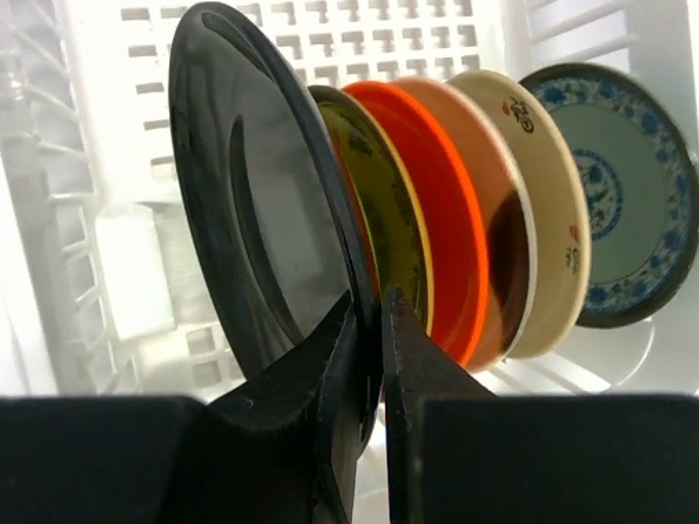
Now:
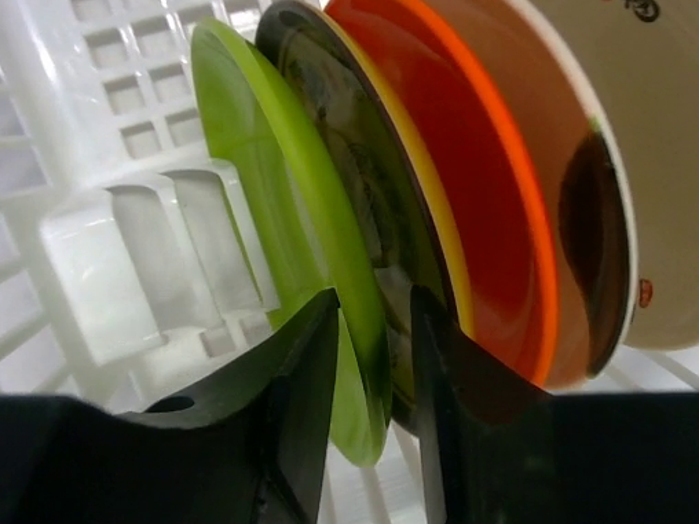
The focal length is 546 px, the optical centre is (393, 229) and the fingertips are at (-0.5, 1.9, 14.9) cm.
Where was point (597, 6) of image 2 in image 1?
[502, 117]
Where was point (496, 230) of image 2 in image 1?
[452, 246]
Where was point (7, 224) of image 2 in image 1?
[83, 217]
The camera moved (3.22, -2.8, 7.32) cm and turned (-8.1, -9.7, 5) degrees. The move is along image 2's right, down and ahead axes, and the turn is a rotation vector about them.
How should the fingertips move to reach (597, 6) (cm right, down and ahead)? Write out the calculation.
Match in image 1: (502, 117)
Lens distortion: too large to triangulate
Depth ≈ 17.9 cm
Right of the camera = (x − centre x) × depth / focal length = (597 − 393) × 17.9 / 546 = 6.7 cm
Down from the camera = (y − centre y) × depth / focal length = (6 − 229) × 17.9 / 546 = -7.3 cm
Offset = (right, down, depth) − fingertips = (6.7, -7.3, 17.9) − (-0.5, 1.9, 14.9) = (7.2, -9.2, 3.0) cm
Between the fingers? no
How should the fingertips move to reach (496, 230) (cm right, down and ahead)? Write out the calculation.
Match in image 1: (452, 246)
Lens distortion: small
Without the rotation = (452, 246) rotated by (8.1, 9.7, -5) degrees = (547, 158)
Disparity in y = 158 − 230 = -72 px
Pixels from centre = 158 − 229 = -71 px
Depth = (focal length × move down − pixels from centre × move ahead) / disparity = (546 × (-2.8) − (-71) × 7.32) / (-72) = (-1528.8 − (-519.72)) / (-72) = -1009.08 / (-72) = 14.0 cm
Right of the camera = (x − centre x) × depth / focal length = (496 − 393) × 14.0 / 546 = 2.6 cm
Down from the camera = (y − centre y) × depth / focal length = (230 − 229) × 14.0 / 546 = 0.0 cm
Offset = (right, down, depth) − fingertips = (2.6, 0.0, 14.0) − (-0.5, 1.9, 14.9) = (3.1, -1.9, -0.9) cm
Between the fingers? no
